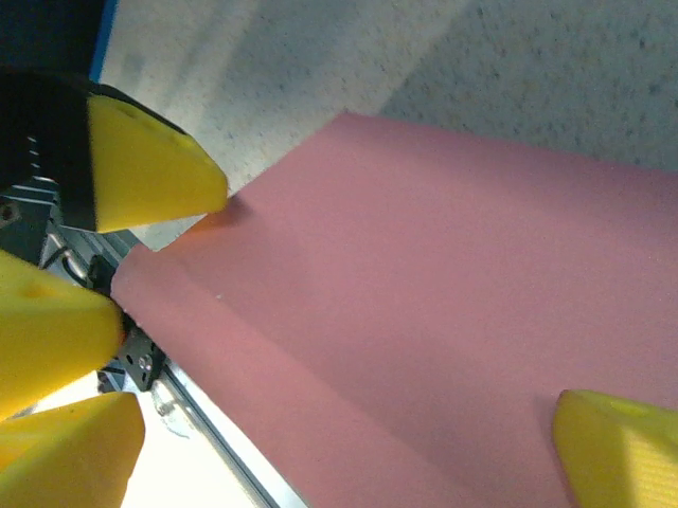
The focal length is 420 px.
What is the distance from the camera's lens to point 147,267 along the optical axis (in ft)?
0.53

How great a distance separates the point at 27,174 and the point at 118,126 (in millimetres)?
43

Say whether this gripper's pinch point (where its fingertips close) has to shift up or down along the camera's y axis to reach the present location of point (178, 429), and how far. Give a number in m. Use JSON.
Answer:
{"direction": "down", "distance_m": 0.121}

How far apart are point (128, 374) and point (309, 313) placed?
37.0cm

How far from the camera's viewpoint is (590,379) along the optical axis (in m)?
0.11

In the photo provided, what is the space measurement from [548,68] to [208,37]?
0.32m

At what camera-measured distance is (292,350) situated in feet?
0.44

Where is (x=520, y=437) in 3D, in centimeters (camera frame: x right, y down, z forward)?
(4.4, 4.4, 10.0)

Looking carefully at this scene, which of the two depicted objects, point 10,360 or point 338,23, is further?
point 338,23

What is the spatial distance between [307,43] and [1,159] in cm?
22.1

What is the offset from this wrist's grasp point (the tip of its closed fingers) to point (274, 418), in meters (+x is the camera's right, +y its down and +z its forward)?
(-0.020, 0.012, 0.027)

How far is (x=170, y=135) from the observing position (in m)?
0.17

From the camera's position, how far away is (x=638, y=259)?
131 mm

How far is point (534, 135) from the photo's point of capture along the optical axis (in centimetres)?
20.0

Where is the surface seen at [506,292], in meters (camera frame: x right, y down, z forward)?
(0.053, 0.011, 0.132)

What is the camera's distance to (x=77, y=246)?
572 mm

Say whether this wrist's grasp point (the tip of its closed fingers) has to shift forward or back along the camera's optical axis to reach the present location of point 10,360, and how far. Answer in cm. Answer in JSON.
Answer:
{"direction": "back", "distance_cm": 2.0}

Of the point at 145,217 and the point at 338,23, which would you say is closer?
the point at 145,217

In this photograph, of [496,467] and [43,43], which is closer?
[496,467]

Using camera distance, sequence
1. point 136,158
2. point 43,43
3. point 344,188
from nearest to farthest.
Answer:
point 136,158
point 344,188
point 43,43

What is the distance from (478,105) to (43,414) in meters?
0.22

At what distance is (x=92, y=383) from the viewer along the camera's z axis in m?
0.50

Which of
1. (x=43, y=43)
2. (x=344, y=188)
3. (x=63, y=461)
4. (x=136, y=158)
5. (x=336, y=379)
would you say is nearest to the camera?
(x=63, y=461)

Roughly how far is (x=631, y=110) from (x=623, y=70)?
0.02 meters

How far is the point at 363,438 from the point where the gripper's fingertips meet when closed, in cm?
2.2

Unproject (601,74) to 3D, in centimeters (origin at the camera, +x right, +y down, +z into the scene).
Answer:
(11.7, -8.2, 18.4)

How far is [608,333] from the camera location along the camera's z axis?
0.12 meters
